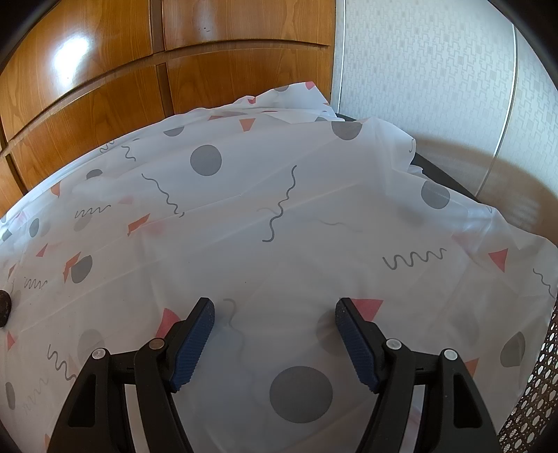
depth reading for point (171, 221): 171 mm
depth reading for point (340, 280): 133 mm
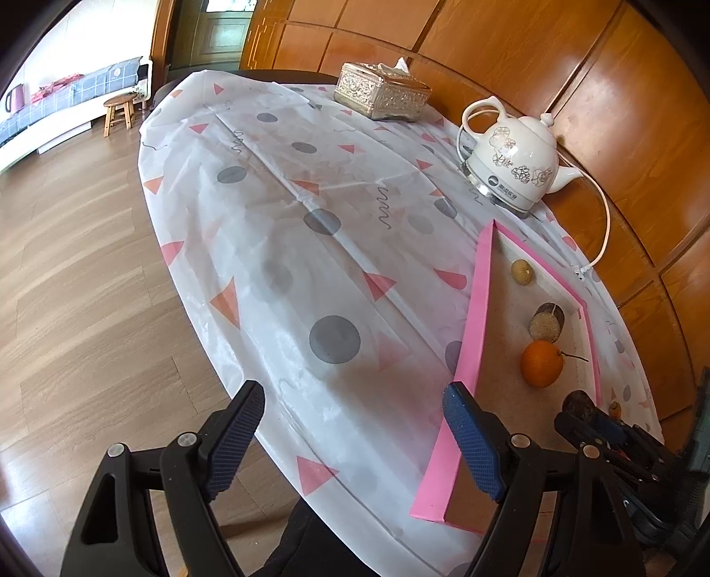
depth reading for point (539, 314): 206 mm
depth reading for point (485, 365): 178 mm
